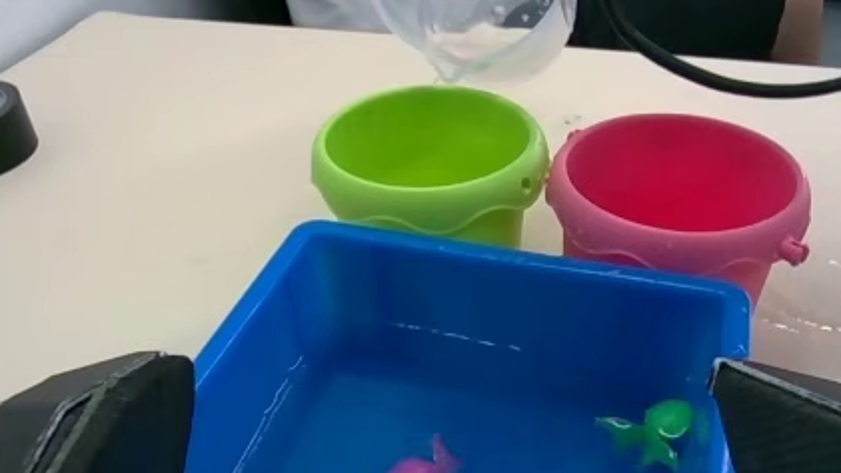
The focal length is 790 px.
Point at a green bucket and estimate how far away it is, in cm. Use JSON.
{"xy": [434, 162], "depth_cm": 45.6}
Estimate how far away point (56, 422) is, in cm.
6.9
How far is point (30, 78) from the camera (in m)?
0.75
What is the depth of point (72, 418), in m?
0.07
